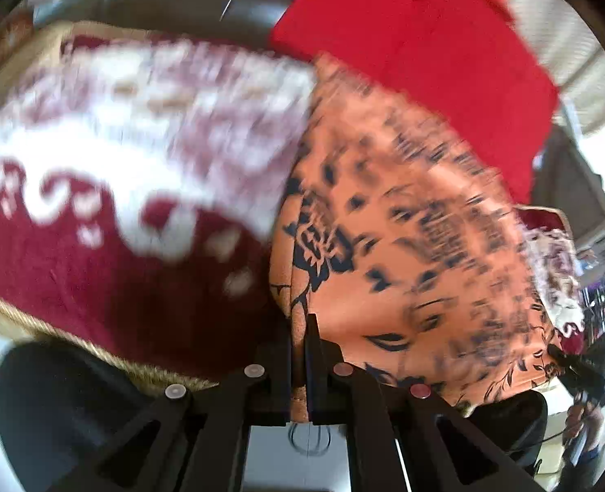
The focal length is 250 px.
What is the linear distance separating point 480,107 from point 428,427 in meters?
0.680

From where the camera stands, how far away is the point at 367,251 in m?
0.162

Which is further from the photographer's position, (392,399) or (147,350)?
(147,350)

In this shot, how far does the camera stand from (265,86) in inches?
8.84

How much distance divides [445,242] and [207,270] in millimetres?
194

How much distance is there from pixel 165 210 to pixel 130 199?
0.088 feet

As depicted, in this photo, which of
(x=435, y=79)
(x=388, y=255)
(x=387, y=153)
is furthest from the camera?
(x=435, y=79)

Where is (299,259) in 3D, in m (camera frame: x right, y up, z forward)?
(-0.002, -0.007, 0.126)

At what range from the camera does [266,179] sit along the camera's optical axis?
6.32 inches

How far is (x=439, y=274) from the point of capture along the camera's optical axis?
178 millimetres

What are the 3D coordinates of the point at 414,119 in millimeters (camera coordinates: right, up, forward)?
(154, 174, 290)

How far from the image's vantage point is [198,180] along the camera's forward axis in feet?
0.480

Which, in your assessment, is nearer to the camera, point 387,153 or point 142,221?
point 142,221

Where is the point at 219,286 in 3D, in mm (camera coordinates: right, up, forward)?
(-45, -22, 129)

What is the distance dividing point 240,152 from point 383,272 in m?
0.128

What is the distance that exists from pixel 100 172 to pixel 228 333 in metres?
0.139

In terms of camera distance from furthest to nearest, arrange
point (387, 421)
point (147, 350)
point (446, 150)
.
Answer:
1. point (446, 150)
2. point (147, 350)
3. point (387, 421)

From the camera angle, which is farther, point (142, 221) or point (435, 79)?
point (435, 79)

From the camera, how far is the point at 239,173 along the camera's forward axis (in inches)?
6.20

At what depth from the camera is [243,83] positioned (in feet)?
0.721

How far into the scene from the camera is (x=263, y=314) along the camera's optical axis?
5.14 inches

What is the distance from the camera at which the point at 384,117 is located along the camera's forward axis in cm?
25.6

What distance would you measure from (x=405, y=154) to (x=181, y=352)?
0.260m
